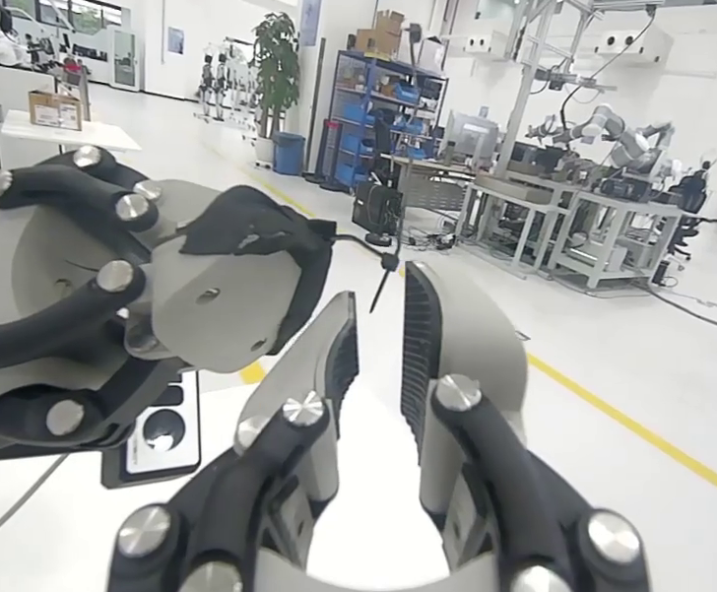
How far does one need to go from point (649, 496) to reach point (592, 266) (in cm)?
258.6

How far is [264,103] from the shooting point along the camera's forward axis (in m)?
6.082

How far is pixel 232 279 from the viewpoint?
0.112 meters

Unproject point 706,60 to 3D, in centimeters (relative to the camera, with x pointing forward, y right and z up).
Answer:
(631.3, 526.8, 355.3)

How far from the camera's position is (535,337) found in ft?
8.939

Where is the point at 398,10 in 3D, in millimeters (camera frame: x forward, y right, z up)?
(5548, 526, 3671)

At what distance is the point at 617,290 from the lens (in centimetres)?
399.6

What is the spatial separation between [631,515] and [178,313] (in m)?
1.886

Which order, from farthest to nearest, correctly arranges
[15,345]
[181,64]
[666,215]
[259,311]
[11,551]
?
[181,64] > [666,215] > [11,551] > [259,311] > [15,345]

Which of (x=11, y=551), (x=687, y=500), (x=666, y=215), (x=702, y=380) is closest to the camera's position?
(x=11, y=551)

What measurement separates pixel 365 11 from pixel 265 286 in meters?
6.332

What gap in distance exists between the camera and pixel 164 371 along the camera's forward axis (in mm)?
124

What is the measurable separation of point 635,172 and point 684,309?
1.322 metres

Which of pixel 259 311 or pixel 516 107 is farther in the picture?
pixel 516 107

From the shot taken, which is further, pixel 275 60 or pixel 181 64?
pixel 181 64

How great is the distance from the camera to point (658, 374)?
2.548 meters

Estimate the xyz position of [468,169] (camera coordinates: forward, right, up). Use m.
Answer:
(4.252, 1.092, 1.241)

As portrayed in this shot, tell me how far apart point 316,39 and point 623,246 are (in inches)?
168.65

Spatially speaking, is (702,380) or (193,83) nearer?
(702,380)

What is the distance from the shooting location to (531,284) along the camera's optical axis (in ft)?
12.110

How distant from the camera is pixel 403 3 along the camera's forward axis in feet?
18.157

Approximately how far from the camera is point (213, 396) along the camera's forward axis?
64.6 cm

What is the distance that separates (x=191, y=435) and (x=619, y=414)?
2376mm
